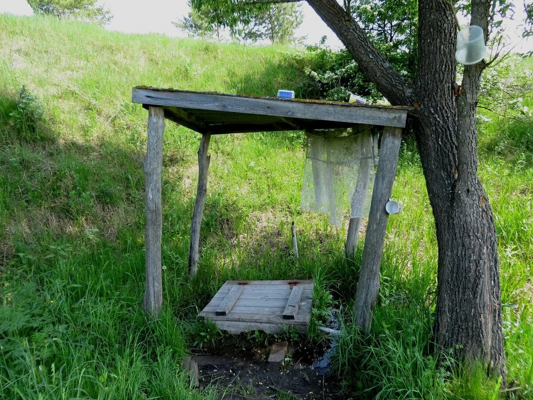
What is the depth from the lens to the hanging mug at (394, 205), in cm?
293.4
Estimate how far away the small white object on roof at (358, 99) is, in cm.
317.8
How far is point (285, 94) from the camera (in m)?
3.114
